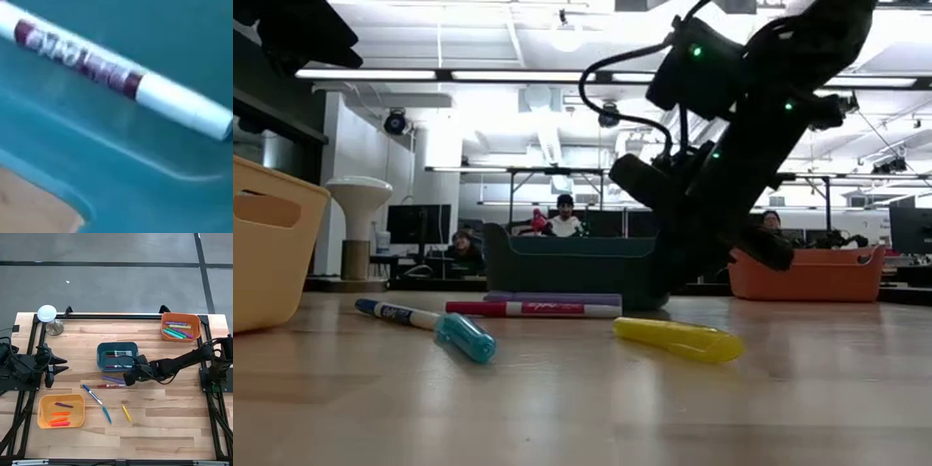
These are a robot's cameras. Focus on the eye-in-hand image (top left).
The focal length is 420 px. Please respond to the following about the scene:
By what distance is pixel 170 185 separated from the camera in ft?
0.39

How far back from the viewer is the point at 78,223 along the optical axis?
0.14m

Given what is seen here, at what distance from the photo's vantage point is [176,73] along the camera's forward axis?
0.13 m

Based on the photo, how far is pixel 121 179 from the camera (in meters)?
0.12

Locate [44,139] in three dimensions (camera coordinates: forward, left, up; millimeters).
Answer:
(133, 23, -7)

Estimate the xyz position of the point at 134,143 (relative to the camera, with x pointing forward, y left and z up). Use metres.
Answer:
(0.128, -0.005, -0.008)

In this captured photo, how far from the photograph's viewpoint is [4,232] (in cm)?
14.3

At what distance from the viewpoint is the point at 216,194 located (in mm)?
114

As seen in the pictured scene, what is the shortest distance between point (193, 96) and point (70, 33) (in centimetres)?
4.9

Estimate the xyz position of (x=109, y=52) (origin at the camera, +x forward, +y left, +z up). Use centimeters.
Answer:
(13.6, 0.2, 2.0)

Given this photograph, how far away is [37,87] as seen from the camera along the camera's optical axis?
0.14 meters

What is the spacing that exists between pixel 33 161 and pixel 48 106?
0.081 ft

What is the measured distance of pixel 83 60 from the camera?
0.13 metres

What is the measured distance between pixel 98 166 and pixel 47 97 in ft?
0.10

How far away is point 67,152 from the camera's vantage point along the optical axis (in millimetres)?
129
